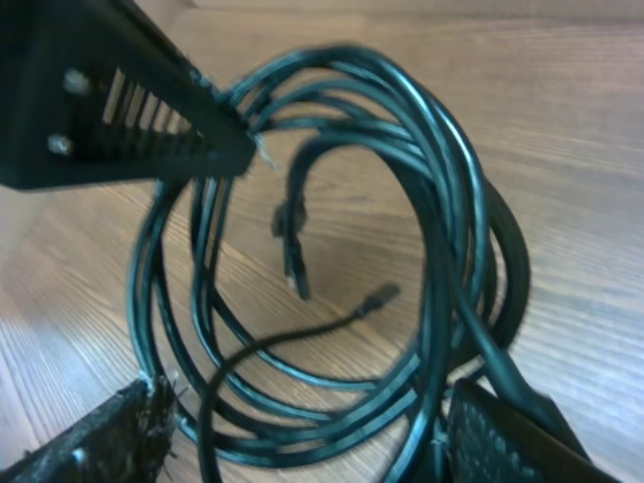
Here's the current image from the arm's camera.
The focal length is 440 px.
From the viewpoint of this shot, is the spot at (28, 90) under 5 cm away?
a: Yes b: No
b
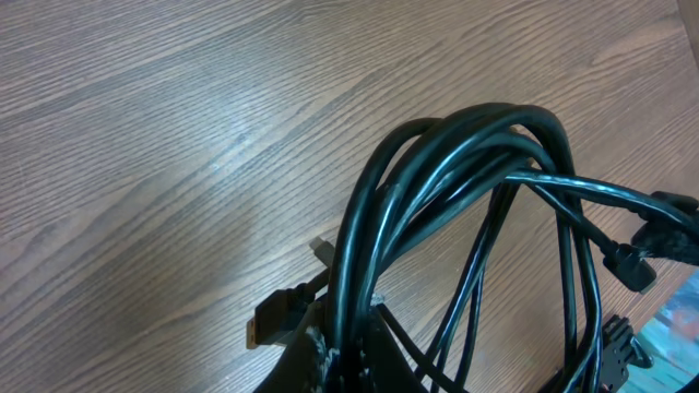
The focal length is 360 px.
From the viewpoint of this shot, is the spot at (166, 155) under 20 cm away?
a: No b: Yes
a
